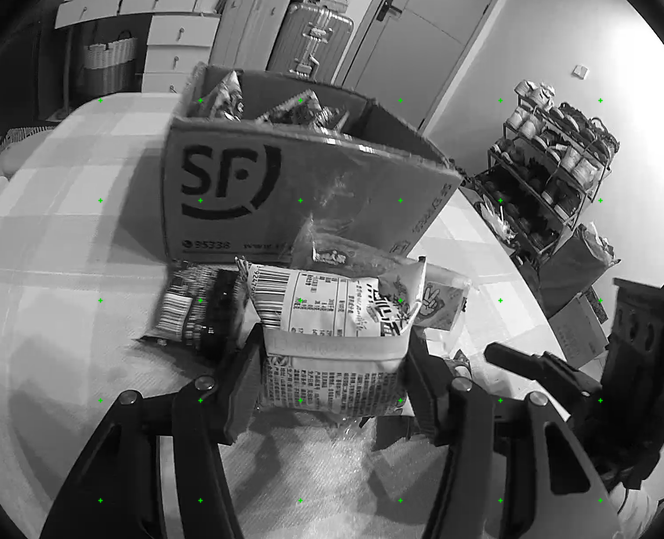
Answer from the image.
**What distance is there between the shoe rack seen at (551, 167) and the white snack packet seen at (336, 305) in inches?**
87.2 inches

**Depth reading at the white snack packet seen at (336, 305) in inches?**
4.1 inches

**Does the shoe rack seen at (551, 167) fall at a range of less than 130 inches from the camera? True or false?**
true

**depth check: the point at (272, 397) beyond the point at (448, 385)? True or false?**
true

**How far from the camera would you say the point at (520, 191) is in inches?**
67.3 inches

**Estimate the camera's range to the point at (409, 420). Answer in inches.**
7.0 inches

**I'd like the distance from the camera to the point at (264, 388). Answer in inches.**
4.1 inches

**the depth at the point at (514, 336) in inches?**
12.5 inches

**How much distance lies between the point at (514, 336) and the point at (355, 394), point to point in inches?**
13.1 inches

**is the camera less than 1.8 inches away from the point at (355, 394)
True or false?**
false

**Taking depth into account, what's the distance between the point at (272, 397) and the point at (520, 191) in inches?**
90.2 inches

